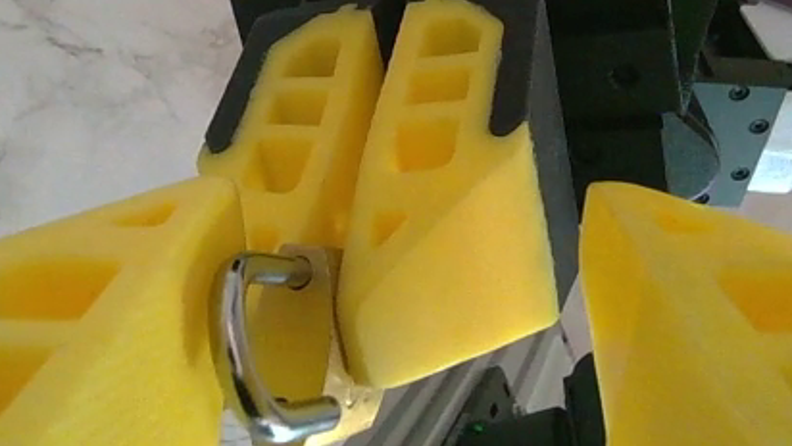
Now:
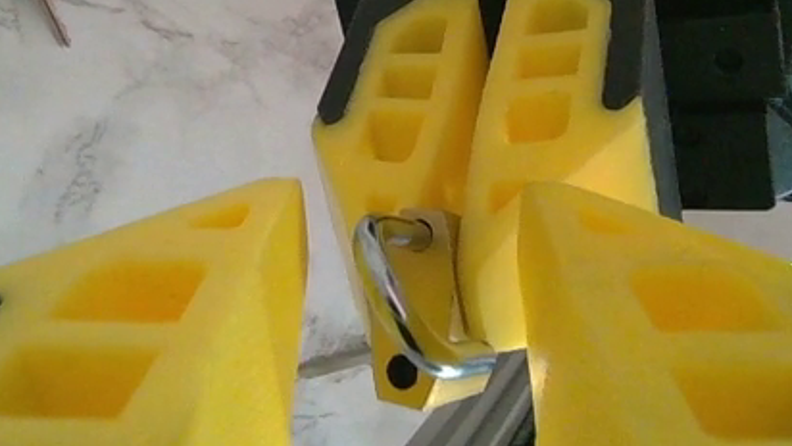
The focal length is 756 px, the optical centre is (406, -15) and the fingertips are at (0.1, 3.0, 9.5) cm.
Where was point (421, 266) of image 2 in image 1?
[299, 304]
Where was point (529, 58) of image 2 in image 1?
[420, 82]
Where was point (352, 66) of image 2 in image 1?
[243, 91]
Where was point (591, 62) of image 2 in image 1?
[480, 86]
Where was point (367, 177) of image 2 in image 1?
[252, 209]
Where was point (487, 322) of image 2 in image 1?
[368, 359]
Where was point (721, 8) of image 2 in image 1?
[618, 24]
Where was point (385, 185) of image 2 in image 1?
[269, 218]
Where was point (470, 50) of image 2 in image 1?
[362, 74]
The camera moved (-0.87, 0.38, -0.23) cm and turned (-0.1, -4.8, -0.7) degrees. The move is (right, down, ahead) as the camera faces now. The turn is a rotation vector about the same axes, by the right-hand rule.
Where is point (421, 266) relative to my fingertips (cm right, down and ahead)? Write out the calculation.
Same point in image 1: (299, 304)
Lens distortion: small
With the camera's turn undone = (299, 304) rotated by (0.1, 4.8, 0.7) degrees = (359, 299)
Disparity in x = 359 - 421 = -62 px
Pixels from centre = 359 - 406 = -47 px
Depth = (focal length * move right - pixels from centre * move ahead) / disparity = (756 * (-0.87) - (-47) * (-0.23)) / (-62) = (-657.72 - 10.81) / (-62) = -668.53 / (-62) = 10.8 cm
Right of the camera = (x - centre x) * depth / focal length = (421 - 406) * 10.8 / 756 = 0.2 cm
Down from the camera = (y - centre y) * depth / focal length = (266 - (-15)) * 10.8 / 756 = 4.0 cm
From the fingertips = (right, down, depth) - fingertips = (0.2, 4.0, 10.8) - (0.1, 3.0, 9.5) = (0.1, 1.0, 1.3) cm
If I closed now, would that point be between the fingertips? maybe
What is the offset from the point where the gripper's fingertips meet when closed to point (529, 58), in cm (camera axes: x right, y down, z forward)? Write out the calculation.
Same point in image 1: (420, 82)
Lens distortion: small
With the camera's turn undone = (420, 82) rotated by (0.1, 4.8, 0.7) degrees = (482, 82)
Disparity in x = 482 - 529 = -47 px
Pixels from centre = 482 - 406 = 76 px
Depth = (focal length * move right - pixels from centre * move ahead) / disparity = (756 * (-0.87) - 76 * (-0.23)) / (-47) = (-657.72 - (-17.48)) / (-47) = -640.24 / (-47) = 13.6 cm
Right of the camera = (x - centre x) * depth / focal length = (529 - 406) * 13.6 / 756 = 2.2 cm
Down from the camera = (y - centre y) * depth / focal length = (58 - (-15)) * 13.6 / 756 = 1.3 cm
From the fingertips = (right, down, depth) - fingertips = (2.2, 1.3, 13.6) - (0.1, 3.0, 9.5) = (2.1, -1.7, 4.1) cm
If I closed now, would that point be between the fingertips? no
